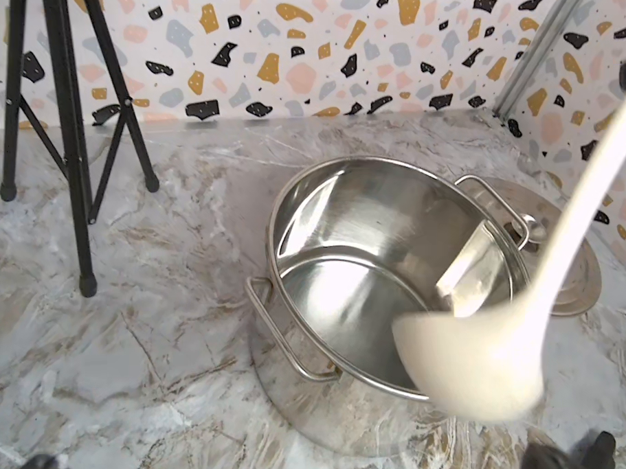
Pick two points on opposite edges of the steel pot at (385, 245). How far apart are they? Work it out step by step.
True span ≈ 28.9 cm
Opposite edges: (290, 423), (440, 178)
Span in pixels = sqrt((440 - 290)^2 + (423 - 178)^2) = 287 px
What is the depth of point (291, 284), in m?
0.59
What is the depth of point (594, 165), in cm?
24.9
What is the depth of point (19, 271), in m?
0.52
